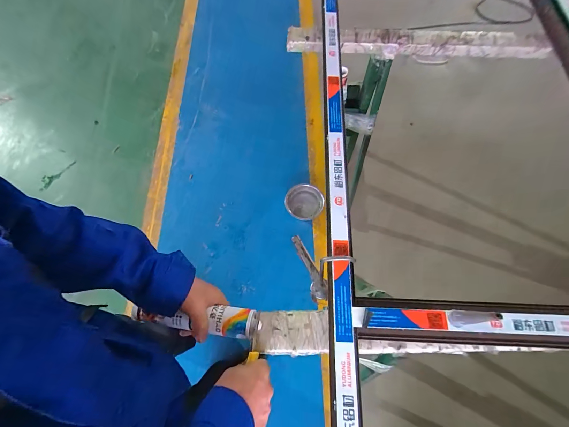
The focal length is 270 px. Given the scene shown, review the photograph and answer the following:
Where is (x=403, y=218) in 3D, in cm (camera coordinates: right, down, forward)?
(65.8, 3.0, 147.0)

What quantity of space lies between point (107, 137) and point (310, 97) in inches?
50.67

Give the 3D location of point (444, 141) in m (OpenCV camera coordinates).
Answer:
(1.044, -0.468, 1.737)

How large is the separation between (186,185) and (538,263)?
1922 mm

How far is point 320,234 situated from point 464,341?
0.930 meters

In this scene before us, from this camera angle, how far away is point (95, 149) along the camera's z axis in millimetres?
1644

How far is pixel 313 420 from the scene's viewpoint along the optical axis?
1.060m

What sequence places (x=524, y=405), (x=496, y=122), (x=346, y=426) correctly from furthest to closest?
(x=496, y=122), (x=524, y=405), (x=346, y=426)

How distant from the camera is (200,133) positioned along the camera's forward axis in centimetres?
172.0

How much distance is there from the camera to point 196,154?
172.4cm

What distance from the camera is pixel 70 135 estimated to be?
1685 millimetres

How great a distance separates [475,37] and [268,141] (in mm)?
1296

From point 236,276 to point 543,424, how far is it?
1.395 m

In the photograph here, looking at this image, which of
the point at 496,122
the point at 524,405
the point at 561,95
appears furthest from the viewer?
the point at 496,122

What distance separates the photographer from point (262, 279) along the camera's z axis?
132.1cm

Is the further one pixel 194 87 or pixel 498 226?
pixel 194 87

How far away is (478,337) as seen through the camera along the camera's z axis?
0.446 meters

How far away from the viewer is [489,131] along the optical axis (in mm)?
1651

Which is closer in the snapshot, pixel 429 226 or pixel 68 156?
pixel 429 226

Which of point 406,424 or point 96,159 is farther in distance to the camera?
point 96,159

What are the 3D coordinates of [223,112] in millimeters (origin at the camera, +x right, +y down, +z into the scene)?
(-399, -664, 1743)

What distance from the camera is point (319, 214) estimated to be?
52.25 inches

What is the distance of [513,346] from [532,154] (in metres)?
1.657
